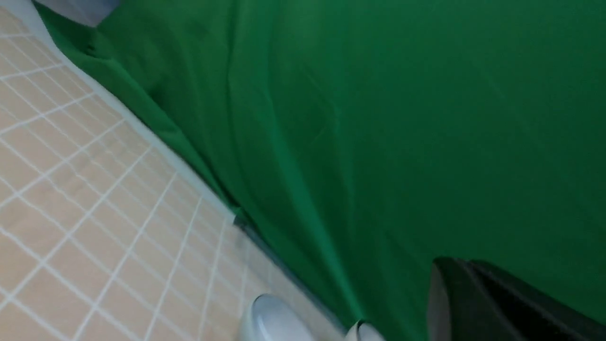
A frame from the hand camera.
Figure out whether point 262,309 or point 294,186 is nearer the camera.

point 262,309

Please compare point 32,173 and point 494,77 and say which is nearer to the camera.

point 32,173

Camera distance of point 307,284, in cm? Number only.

70.6

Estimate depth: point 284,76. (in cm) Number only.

62.5

